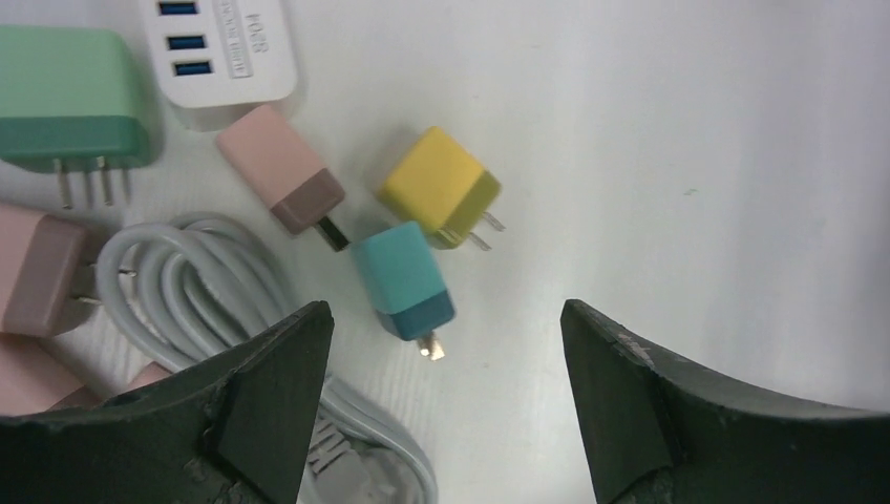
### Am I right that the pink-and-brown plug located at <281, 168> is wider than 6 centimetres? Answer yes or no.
No.

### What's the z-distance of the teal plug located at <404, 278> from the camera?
18.5 centimetres.

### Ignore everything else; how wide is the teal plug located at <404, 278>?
3.2 centimetres.

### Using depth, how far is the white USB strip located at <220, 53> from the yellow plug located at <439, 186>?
9.9 centimetres.

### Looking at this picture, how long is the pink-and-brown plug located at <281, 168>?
6.5 centimetres.

